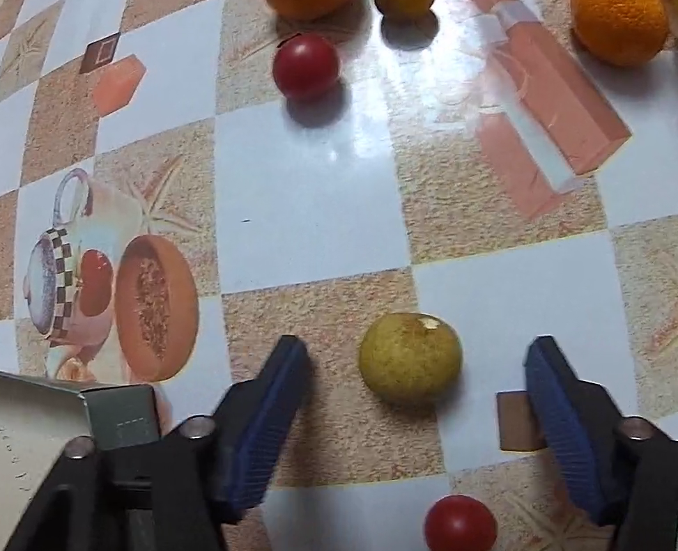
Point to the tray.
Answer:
(14, 424)

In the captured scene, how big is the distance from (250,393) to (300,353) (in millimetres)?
26

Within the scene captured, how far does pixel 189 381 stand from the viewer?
0.142 m

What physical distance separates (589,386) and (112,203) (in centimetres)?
17.5

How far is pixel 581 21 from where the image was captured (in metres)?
0.109

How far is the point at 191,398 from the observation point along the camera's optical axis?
141mm

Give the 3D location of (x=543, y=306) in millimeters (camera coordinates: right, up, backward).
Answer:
(60, -10, -118)

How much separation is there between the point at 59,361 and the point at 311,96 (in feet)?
0.500

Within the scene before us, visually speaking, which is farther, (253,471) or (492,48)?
(492,48)

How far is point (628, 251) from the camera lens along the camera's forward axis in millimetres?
112

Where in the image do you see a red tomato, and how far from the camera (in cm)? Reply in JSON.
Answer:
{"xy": [459, 529], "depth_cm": 10.2}

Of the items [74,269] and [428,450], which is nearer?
[428,450]

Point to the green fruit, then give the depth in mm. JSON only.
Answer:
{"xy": [408, 358], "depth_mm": 105}

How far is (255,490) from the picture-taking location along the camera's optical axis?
7.9cm

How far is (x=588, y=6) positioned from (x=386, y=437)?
0.504ft

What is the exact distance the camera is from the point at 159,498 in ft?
0.207

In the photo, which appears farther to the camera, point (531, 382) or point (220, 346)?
point (220, 346)

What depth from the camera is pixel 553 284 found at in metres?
0.118

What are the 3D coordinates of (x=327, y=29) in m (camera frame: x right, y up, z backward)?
(-0.007, 0.092, -0.144)

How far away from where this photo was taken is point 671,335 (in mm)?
106
